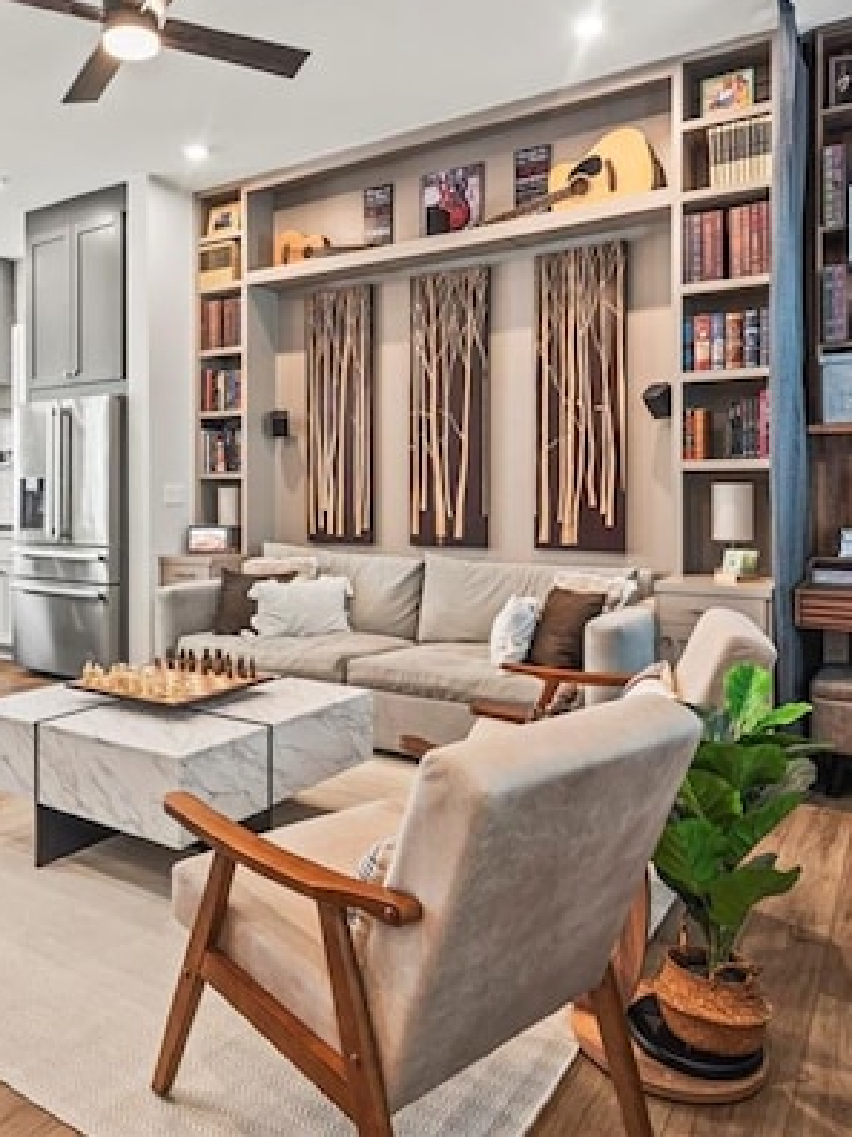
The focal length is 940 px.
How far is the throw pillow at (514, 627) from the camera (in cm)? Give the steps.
Edges: (523, 595), (500, 667)
Physical span ≈ 32.2 cm
Apparent span = √((523 - 500)² + (667 - 595)²) = 76 px
Depth = focal length · physical span / apparent span = 940 · 32.2 / 76 = 398.3 cm
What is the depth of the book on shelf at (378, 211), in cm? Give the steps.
Edges: (378, 184), (378, 246)
Physical span ≈ 34.8 cm
Apparent span = 246 - 184 = 62 px
Depth = focal length · physical span / apparent span = 940 · 34.8 / 62 = 527.6 cm
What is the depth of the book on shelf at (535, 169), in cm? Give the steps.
Edges: (533, 145), (533, 199)
Physical span ≈ 27.5 cm
Apparent span = 199 - 145 = 54 px
Depth = focal length · physical span / apparent span = 940 · 27.5 / 54 = 478.7 cm
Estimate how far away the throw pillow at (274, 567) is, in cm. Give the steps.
Edges: (241, 567), (317, 567)
Physical span ≈ 40.6 cm
Apparent span = 317 - 241 = 76 px
Depth = focal length · physical span / apparent span = 940 · 40.6 / 76 = 502.2 cm
